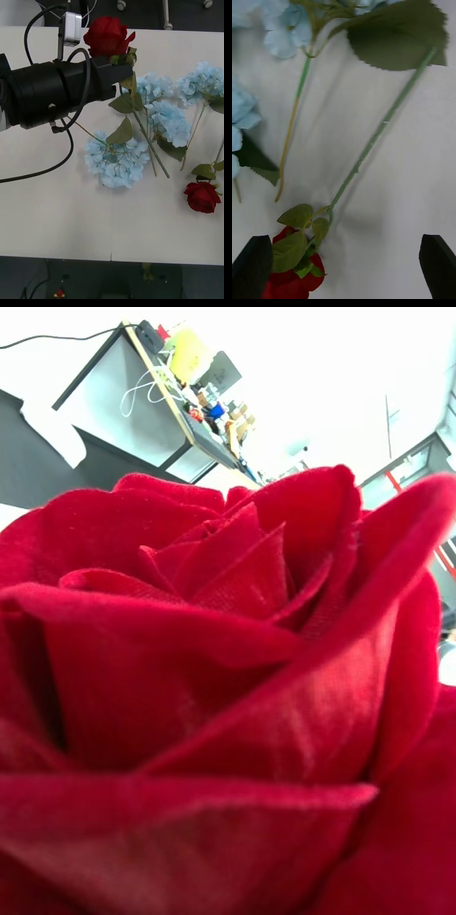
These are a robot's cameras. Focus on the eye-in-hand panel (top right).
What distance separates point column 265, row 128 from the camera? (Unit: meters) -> 0.244 m
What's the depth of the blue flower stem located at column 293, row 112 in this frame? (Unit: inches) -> 8.8 in
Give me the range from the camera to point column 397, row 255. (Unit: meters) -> 0.223 m
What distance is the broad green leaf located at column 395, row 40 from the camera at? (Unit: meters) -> 0.172 m
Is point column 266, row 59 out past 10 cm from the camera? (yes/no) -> yes
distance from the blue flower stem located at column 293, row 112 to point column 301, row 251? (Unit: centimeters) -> 16.8 cm
